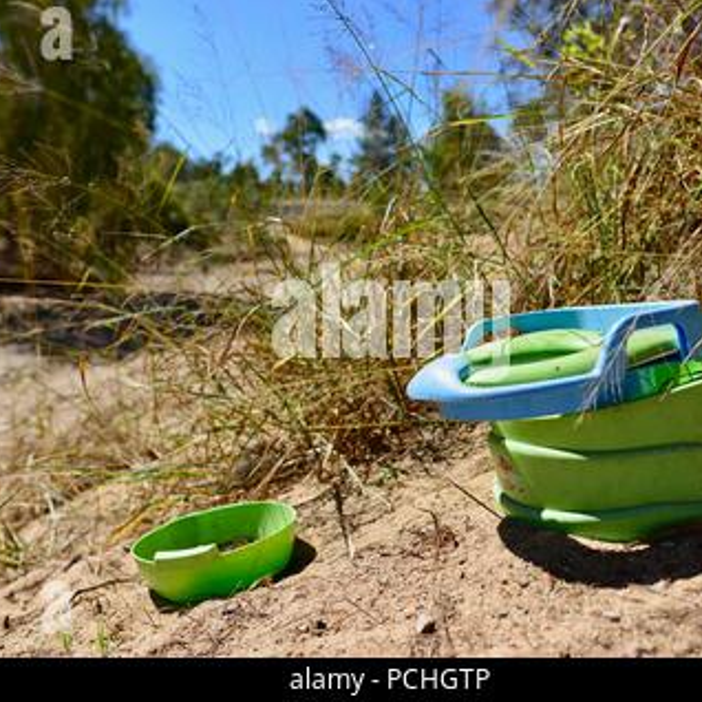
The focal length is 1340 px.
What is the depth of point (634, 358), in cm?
110.8
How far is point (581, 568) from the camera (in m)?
1.103
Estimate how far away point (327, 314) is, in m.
1.488
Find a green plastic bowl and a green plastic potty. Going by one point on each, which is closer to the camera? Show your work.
Green plastic bowl: at (217, 550), depth ≈ 124.2 cm
Green plastic potty: at (643, 416), depth ≈ 109.3 cm
Compare the depths: 109.3 < 124.2
Closer: green plastic potty
